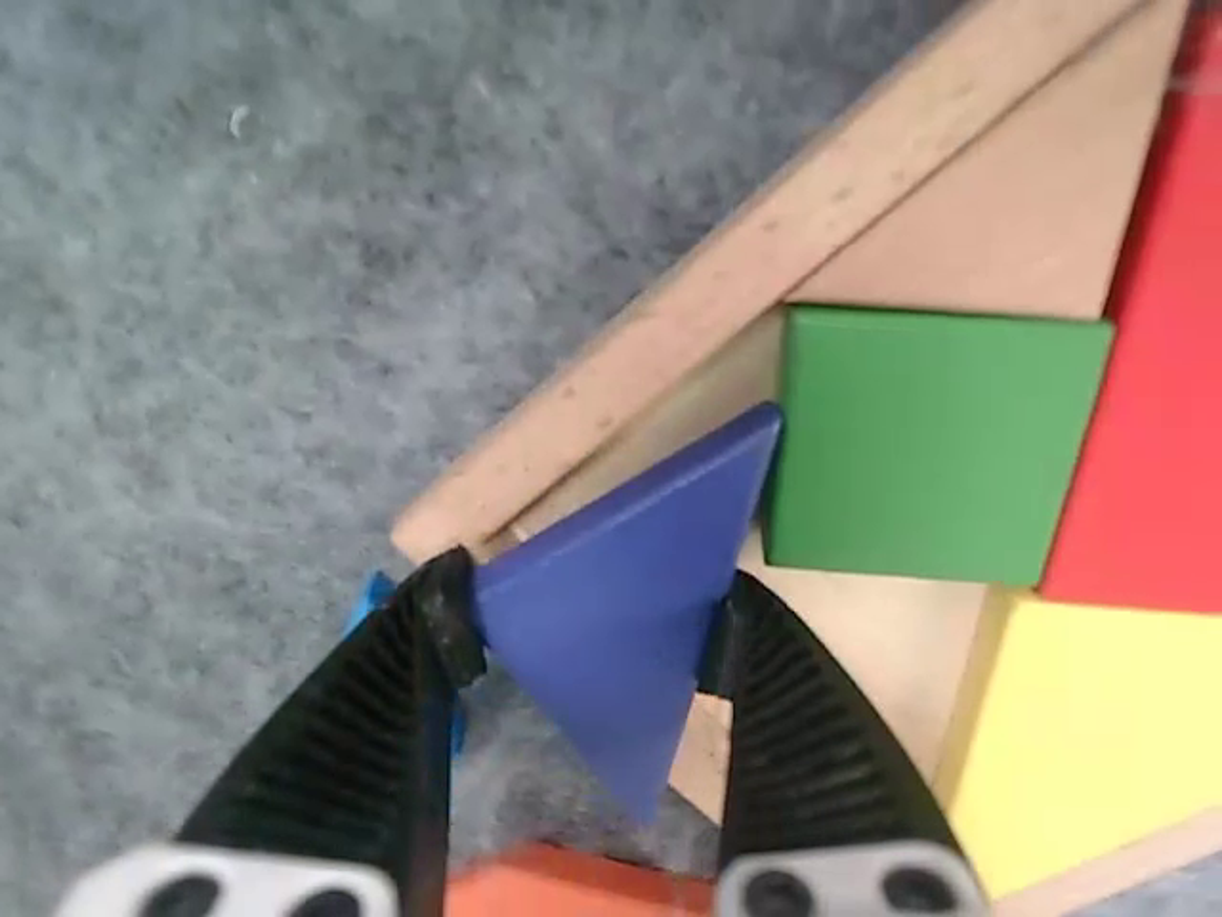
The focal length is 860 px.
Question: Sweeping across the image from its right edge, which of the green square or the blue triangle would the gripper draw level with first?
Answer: the green square

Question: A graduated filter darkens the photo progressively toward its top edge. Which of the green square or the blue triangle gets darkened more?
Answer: the green square

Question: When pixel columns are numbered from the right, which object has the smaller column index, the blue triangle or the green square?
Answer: the green square

